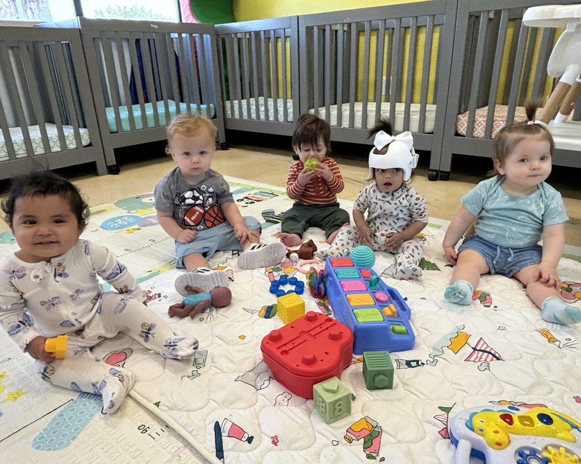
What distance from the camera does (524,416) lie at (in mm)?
732

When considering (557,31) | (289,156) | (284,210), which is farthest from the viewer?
(289,156)

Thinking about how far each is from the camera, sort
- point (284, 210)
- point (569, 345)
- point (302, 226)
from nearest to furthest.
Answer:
point (569, 345), point (302, 226), point (284, 210)

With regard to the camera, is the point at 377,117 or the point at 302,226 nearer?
the point at 302,226

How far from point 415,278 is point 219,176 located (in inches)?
32.0

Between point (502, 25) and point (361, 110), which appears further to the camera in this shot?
point (361, 110)

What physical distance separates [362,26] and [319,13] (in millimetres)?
498

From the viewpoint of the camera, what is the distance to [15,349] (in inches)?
42.1

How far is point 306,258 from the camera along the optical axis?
1.49 meters

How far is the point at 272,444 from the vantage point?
2.52 ft

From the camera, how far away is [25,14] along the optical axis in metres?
3.11

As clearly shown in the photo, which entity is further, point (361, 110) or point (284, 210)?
point (361, 110)

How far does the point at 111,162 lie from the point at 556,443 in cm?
289

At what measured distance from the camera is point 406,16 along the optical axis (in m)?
2.42

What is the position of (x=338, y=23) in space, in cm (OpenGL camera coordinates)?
(31, 135, -270)

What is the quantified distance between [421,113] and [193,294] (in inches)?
73.5

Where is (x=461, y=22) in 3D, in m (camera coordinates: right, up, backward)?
(0.92, 1.13, -2.23)

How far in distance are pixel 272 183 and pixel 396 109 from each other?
1.11 meters

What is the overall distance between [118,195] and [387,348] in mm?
1908

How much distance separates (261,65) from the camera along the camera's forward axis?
133 inches

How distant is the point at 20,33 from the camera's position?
238 centimetres

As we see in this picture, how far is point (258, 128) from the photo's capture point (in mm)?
3385

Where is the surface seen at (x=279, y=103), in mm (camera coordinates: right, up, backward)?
(-89, 1030, -3344)
